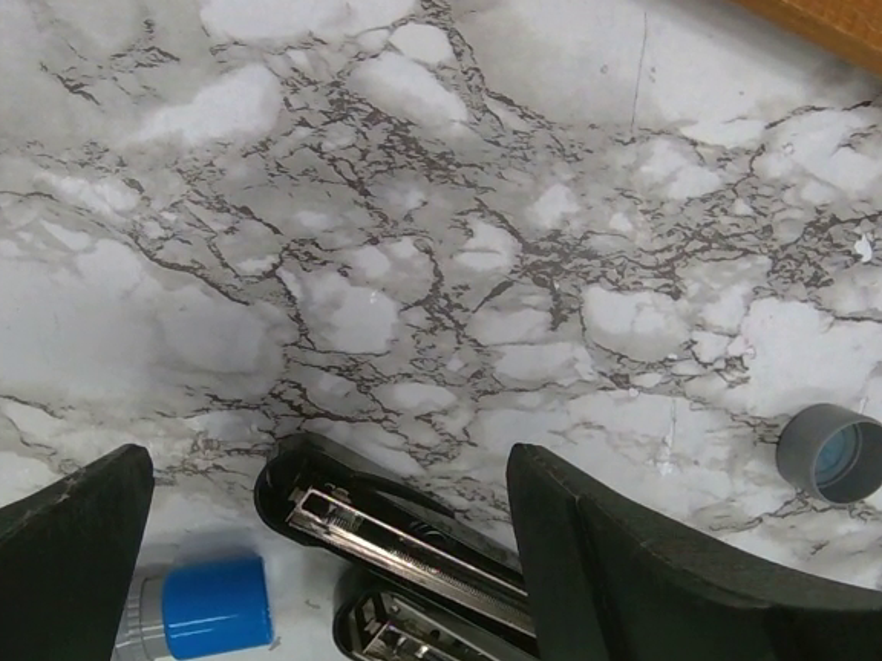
State whether the small blue cap @ (216, 592) appears left or right of the gripper.
Answer:
left
L/R offset to the grey bottle cap @ (833, 444) from the tips (m)? Leave out the unit. Use signs: + is right.
Answer:
0.177
find the forward offset of the grey bottle cap @ (833, 444) from the fingertips along the gripper's pointing direction
Measure in m. Leave out the unit.
Answer:
0.050
